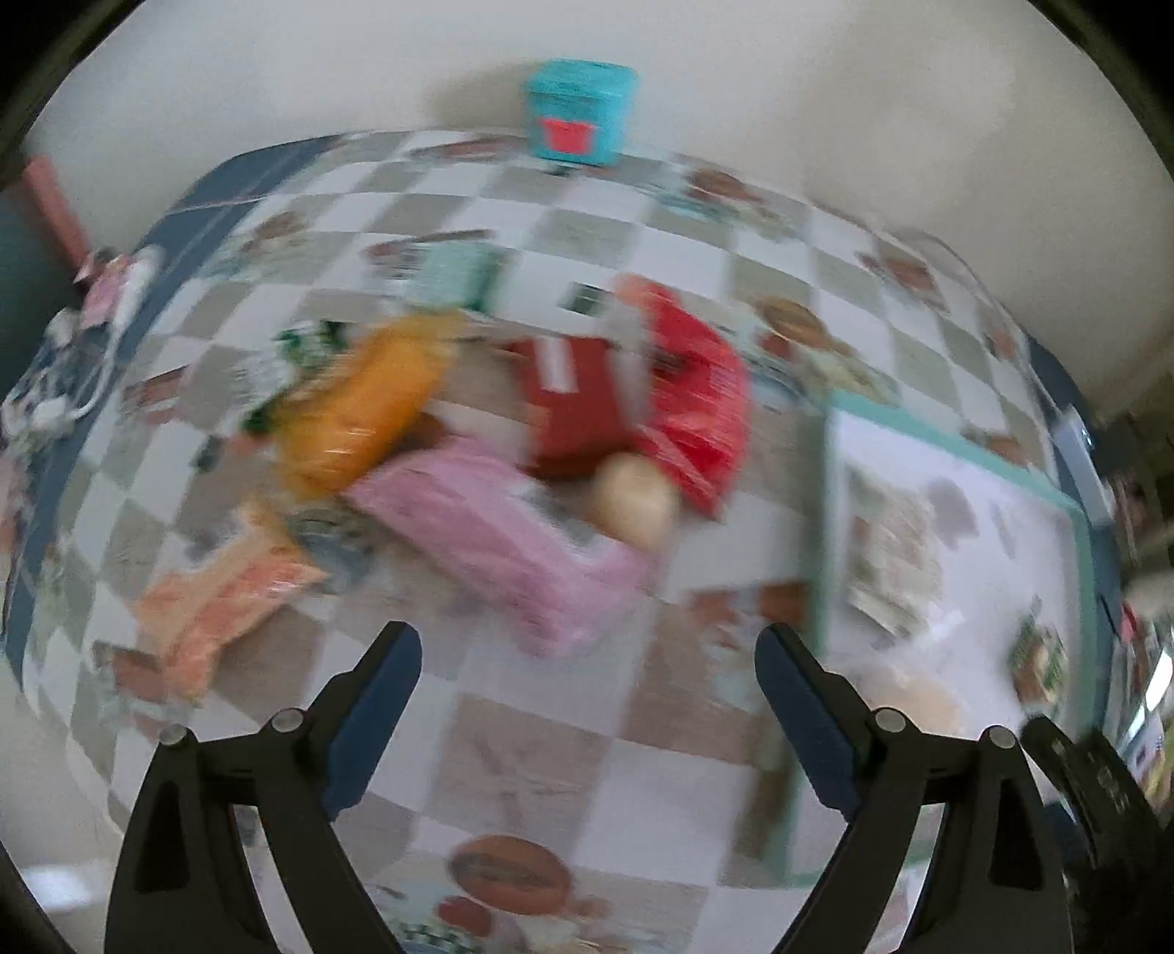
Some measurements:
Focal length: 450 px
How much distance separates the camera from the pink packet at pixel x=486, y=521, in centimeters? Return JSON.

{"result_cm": 15.4}

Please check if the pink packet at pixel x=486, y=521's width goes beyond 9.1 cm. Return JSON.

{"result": false}

